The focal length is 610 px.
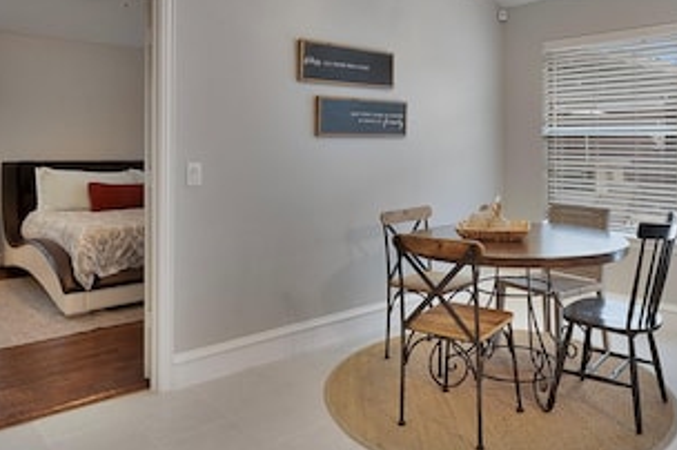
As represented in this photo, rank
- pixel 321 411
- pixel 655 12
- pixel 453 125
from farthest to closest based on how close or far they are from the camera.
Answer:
pixel 453 125, pixel 655 12, pixel 321 411

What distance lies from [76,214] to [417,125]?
121 inches

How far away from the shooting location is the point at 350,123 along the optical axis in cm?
382

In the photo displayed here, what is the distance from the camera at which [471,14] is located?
447 centimetres

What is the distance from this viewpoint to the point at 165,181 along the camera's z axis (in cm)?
319

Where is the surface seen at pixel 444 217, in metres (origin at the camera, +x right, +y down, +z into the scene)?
(0.81, -0.07, 4.50)

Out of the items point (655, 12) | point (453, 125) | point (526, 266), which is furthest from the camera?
point (453, 125)

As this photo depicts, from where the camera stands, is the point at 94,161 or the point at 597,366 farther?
the point at 94,161

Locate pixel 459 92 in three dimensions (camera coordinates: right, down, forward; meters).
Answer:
(0.94, -1.02, 4.48)

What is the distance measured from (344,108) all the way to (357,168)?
0.40 m

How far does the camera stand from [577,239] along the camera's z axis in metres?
2.96

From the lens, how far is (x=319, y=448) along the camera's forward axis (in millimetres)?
2701

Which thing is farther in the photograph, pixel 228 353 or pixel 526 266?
pixel 228 353

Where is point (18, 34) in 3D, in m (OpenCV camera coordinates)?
(-3.05, -1.89, 6.20)

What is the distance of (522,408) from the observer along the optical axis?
2929mm

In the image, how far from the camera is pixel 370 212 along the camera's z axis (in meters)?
4.04

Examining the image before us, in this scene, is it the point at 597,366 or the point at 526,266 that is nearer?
the point at 526,266

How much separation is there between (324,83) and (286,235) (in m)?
0.94

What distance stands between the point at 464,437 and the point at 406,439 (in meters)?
0.25

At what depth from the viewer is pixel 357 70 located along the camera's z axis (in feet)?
12.5

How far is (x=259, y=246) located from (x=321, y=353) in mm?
777

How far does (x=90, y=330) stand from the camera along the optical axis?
4400mm

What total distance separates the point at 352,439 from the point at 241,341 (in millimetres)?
1044
